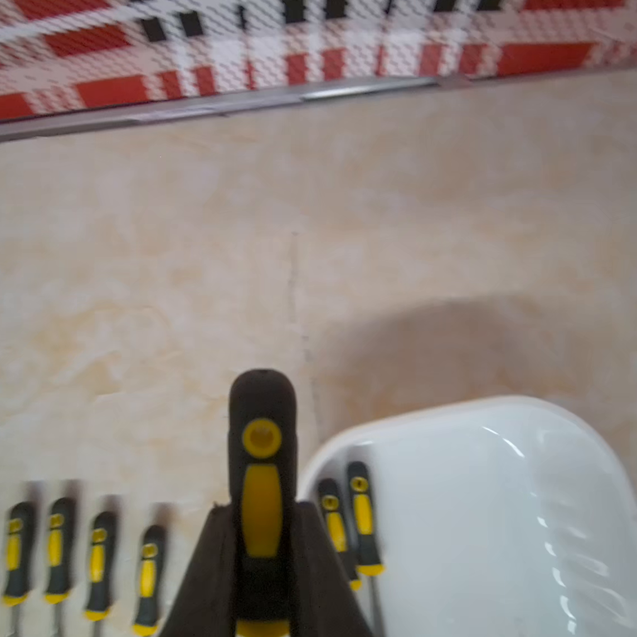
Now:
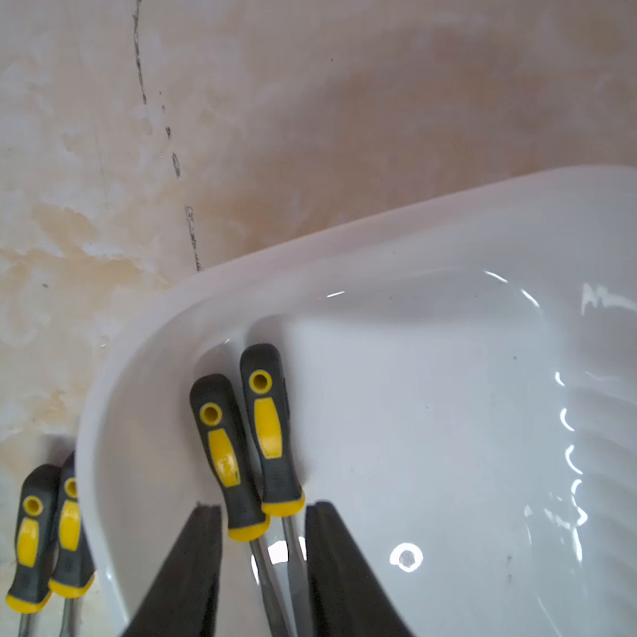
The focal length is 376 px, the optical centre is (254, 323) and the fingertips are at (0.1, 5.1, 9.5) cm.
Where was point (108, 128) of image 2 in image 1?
[272, 333]
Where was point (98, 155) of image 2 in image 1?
[264, 347]
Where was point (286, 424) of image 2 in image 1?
[373, 513]
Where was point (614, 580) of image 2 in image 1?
out of view
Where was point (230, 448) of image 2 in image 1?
[341, 525]
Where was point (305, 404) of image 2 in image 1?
[385, 502]
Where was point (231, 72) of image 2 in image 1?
[340, 312]
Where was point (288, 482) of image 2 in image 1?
[373, 551]
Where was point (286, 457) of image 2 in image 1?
[372, 534]
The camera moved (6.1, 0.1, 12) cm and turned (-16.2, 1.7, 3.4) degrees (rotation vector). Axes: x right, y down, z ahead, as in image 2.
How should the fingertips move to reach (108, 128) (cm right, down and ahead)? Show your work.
Match in image 1: (272, 333)
Lens distortion: small
Without the rotation = (272, 333) rotated by (16.2, -1.7, -3.4) degrees = (259, 224)
Disparity in x = 259 - 108 = 151 px
Pixels from centre = 259 - 254 = 5 px
Depth = (focal length * move right - pixels from centre * move ahead) / disparity = (376 * 6.1 - 5 * 12) / 151 = (2293.6 - 60) / 151 = 2233.6 / 151 = 14.8 cm
Right of the camera ~ -5.7 cm
Down from the camera ~ -7.2 cm
From the fingertips = (right, down, depth) - fingertips = (-5.7, -7.2, 14.8) - (0.1, 5.1, 9.5) = (-5.8, -12.3, 5.3) cm
Between the fingers? no
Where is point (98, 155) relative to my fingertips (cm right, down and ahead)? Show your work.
Match in image 1: (264, 347)
Lens distortion: small
Without the rotation = (264, 347) rotated by (16.2, -1.7, -3.4) degrees = (251, 239)
Disparity in x = 251 - 98 = 153 px
Pixels from centre = 251 - 254 = -3 px
Depth = (focal length * move right - pixels from centre * move ahead) / disparity = (376 * 6.1 - (-3) * 12) / 153 = (2293.6 - (-36)) / 153 = 2329.6 / 153 = 15.2 cm
Right of the camera ~ -6.3 cm
Down from the camera ~ -6.4 cm
From the fingertips = (right, down, depth) - fingertips = (-6.3, -6.4, 15.2) - (0.1, 5.1, 9.5) = (-6.4, -11.5, 5.7) cm
Between the fingers? no
